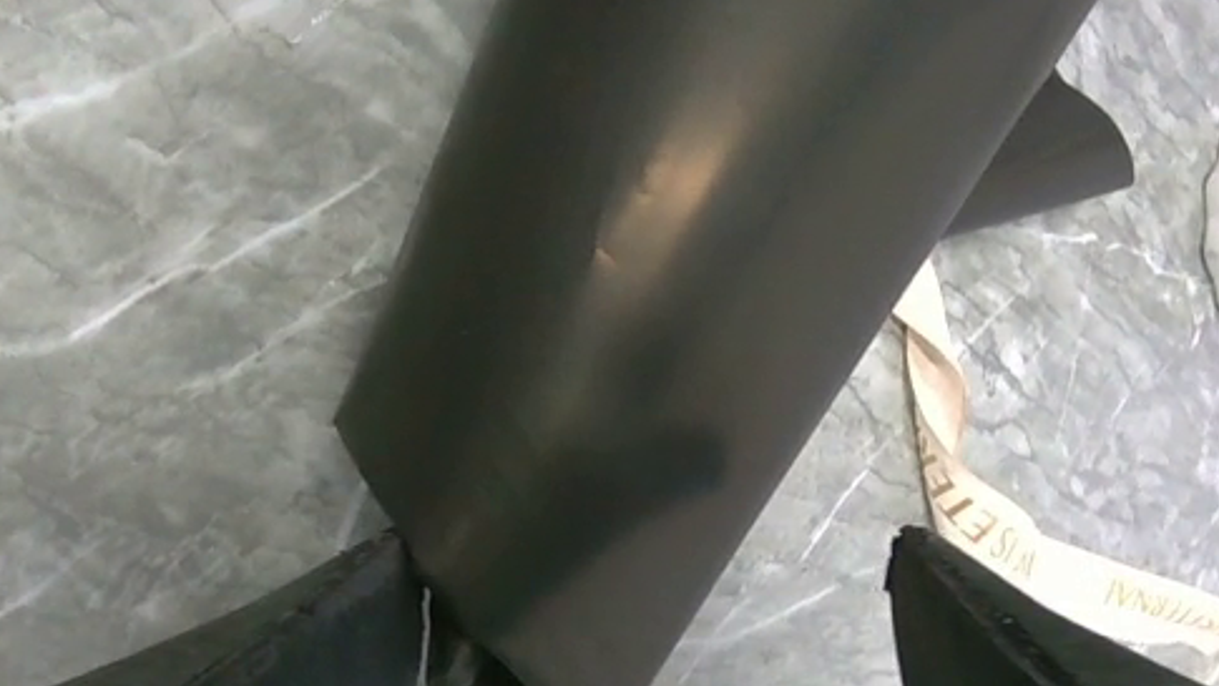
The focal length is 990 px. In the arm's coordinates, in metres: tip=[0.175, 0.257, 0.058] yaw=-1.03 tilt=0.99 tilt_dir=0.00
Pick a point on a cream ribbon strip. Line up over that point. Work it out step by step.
Cream ribbon strip: pixel (1137, 609)
Spot straight below the gripper: (655, 551)
Offset right in the picture ≈ 0.254 m
Offset up in the picture ≈ -0.062 m
Picture right, in the arm's axes = (cos(yaw), sin(yaw)) = (cos(-1.03), sin(-1.03)) = (0.515, -0.857)
Picture up, in the arm's axes = (-sin(yaw), cos(yaw)) = (0.857, 0.515)
Move = offset right · picture right + offset up · picture up = 0.254 · (0.515, -0.857) + (-0.062) · (0.857, 0.515) = (0.078, -0.250) m
Goal = tip + move = (0.175, 0.257) + (0.078, -0.250) = (0.253, 0.007) m
Distance to move = √(0.078² + (-0.250)²) = 0.262 m
Lined up before the move (within 0.02 m)? 0.262 ≥ 0.02, so no
